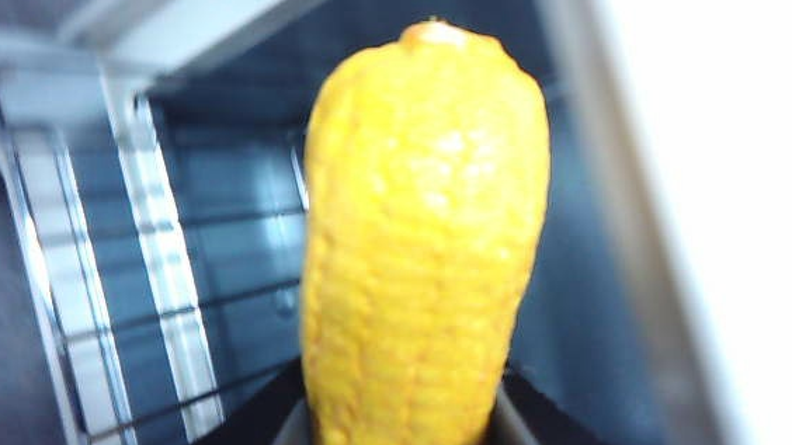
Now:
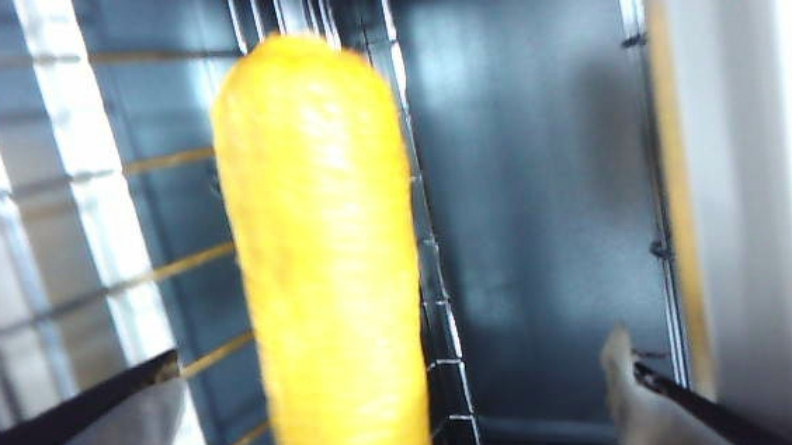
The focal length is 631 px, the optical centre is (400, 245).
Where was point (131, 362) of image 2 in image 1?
out of view
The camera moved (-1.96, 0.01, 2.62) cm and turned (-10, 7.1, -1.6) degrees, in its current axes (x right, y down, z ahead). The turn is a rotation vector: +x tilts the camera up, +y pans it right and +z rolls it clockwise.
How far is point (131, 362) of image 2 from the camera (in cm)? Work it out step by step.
Same point in image 1: out of view, so can't triangulate
Depth ~ 19.0 cm
